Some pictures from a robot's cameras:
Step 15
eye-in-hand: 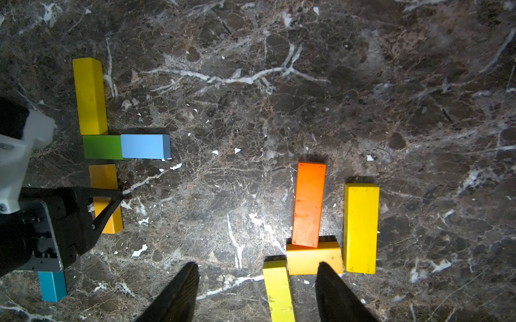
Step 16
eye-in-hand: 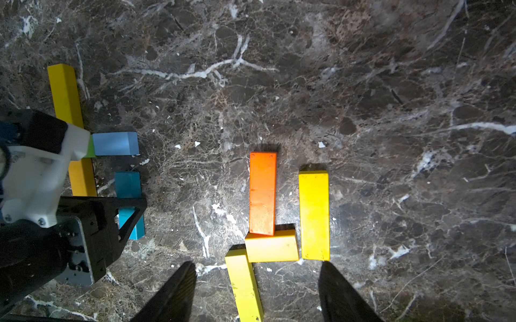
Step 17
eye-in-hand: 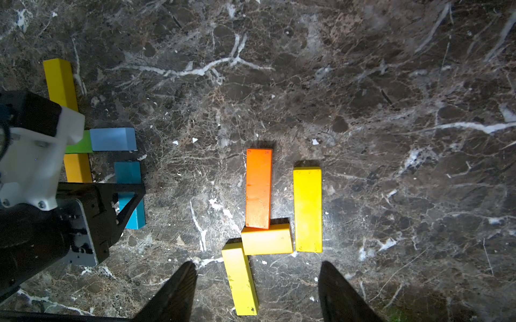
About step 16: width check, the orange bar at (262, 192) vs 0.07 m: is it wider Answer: no
